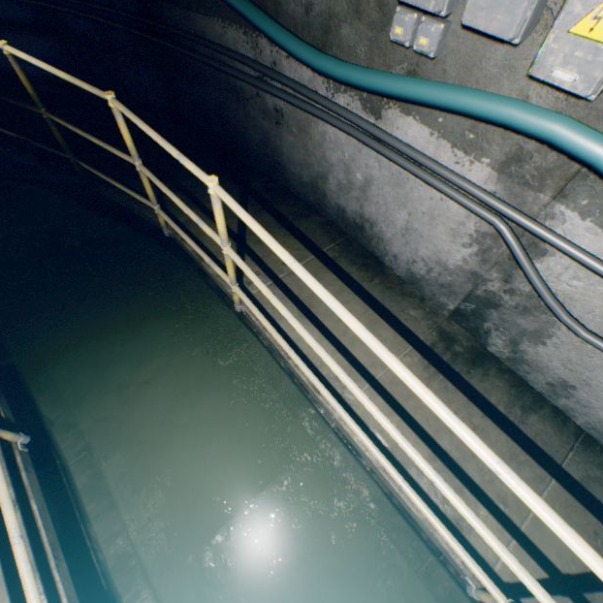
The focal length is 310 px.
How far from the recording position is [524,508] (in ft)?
6.64

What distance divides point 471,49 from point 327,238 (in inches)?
72.7

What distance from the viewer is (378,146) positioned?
2.31 meters

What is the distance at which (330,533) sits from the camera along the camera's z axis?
106 inches

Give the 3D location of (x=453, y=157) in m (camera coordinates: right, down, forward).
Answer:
(0.98, -0.93, 2.02)

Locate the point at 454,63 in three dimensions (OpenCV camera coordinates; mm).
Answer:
(839, -1309, 1732)

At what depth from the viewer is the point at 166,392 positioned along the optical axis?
3261 millimetres

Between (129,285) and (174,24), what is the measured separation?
2.86 metres

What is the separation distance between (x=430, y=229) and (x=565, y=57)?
125 cm

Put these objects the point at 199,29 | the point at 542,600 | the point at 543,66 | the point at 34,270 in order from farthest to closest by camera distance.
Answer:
the point at 34,270, the point at 199,29, the point at 543,66, the point at 542,600

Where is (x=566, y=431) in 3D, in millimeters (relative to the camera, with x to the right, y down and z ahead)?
(1958, 965, 2309)

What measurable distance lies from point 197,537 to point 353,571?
134 centimetres

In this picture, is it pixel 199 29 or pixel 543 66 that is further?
pixel 199 29

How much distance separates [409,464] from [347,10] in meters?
3.02

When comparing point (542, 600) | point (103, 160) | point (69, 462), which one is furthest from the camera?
point (103, 160)

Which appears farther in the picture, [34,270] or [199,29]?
[34,270]

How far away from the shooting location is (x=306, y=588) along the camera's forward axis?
97.5 inches

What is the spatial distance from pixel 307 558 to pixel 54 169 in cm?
498

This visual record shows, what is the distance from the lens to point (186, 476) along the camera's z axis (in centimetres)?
285

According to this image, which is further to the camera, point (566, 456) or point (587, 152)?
point (566, 456)

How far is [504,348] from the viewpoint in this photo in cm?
250

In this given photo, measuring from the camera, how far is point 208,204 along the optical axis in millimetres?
3441

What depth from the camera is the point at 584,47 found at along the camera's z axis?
4.00 feet
